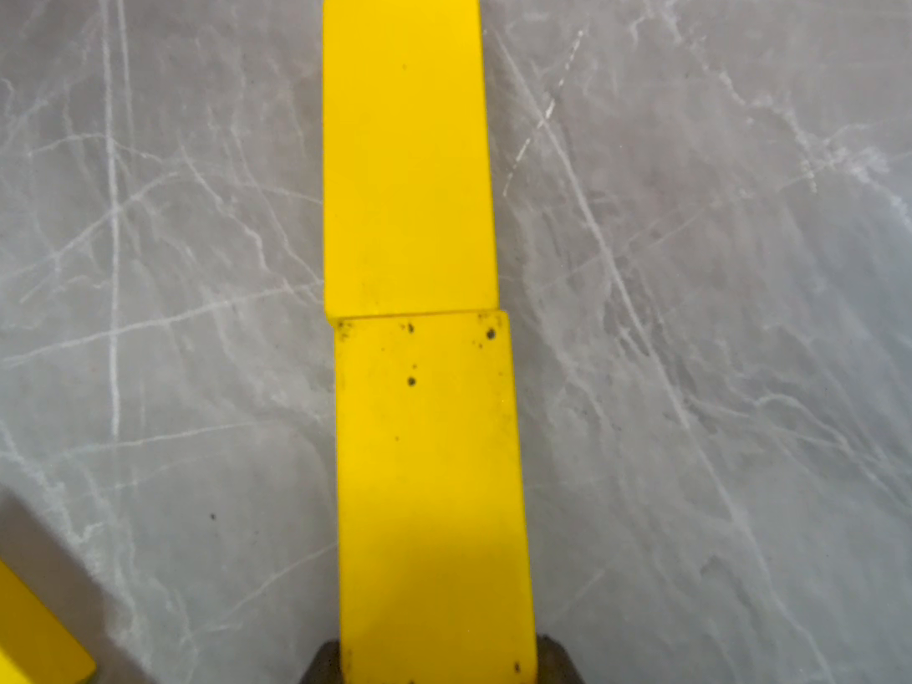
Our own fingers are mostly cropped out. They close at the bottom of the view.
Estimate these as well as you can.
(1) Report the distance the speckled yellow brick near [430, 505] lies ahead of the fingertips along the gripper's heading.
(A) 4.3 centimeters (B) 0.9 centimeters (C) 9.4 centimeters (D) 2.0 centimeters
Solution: (B)
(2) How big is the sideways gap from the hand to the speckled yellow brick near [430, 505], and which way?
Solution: Left: 0.3 centimeters.
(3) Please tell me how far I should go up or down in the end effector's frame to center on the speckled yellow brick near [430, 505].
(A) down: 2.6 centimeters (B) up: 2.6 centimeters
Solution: (B)
